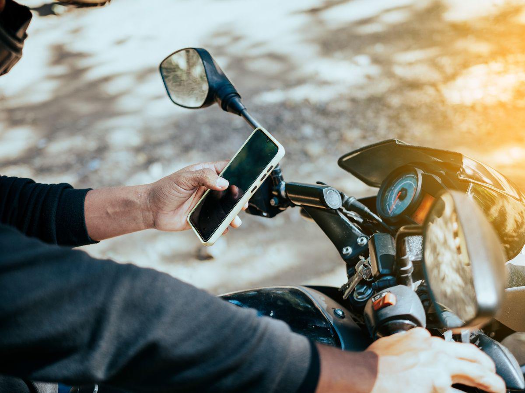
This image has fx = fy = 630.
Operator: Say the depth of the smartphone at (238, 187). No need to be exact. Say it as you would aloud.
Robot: Thirty-two inches.
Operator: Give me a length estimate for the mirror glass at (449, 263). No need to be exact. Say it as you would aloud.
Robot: Five inches.
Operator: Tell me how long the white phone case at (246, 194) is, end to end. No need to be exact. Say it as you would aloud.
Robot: Six inches.
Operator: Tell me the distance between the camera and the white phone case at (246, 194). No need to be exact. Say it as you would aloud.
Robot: Thirty-one inches.
